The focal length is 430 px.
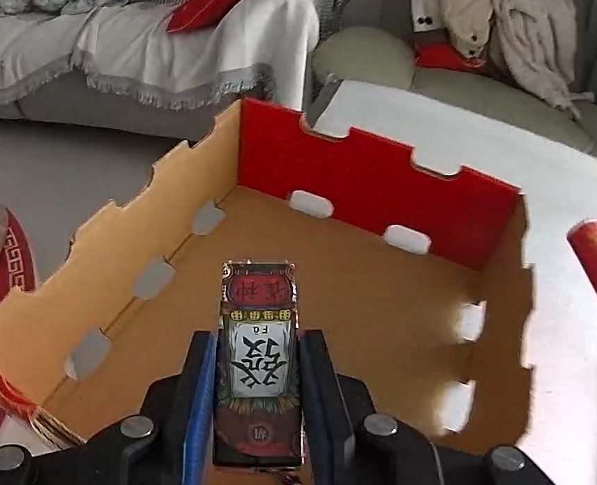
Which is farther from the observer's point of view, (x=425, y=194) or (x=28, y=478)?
(x=425, y=194)

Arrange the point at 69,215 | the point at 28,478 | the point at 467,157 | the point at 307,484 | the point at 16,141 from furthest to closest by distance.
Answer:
1. the point at 16,141
2. the point at 69,215
3. the point at 467,157
4. the point at 307,484
5. the point at 28,478

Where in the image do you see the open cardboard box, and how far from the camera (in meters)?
(323,278), 0.321 meters

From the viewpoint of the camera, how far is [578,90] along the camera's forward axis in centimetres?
115.1

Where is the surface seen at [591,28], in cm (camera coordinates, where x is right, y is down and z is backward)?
(111.2, -77.4, -116.5)

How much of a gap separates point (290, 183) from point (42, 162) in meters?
1.113

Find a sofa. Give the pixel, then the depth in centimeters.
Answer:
(100, 40), 99.2 centimeters

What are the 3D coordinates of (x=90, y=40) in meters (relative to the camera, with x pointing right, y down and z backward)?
(-0.564, -0.564, -0.989)

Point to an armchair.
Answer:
[510,97]

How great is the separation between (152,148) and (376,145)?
1.066m

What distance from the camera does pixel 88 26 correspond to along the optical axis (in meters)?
1.004

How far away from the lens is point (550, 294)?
34.5cm

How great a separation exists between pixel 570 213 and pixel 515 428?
0.391 meters

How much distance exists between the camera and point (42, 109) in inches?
44.90

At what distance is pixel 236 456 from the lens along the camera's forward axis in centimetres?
10.1

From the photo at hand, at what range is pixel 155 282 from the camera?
292 mm

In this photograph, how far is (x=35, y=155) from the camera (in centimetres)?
115.6

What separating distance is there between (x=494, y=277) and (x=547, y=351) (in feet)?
0.264

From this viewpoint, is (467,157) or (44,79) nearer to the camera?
(467,157)

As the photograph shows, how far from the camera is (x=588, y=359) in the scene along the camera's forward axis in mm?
294
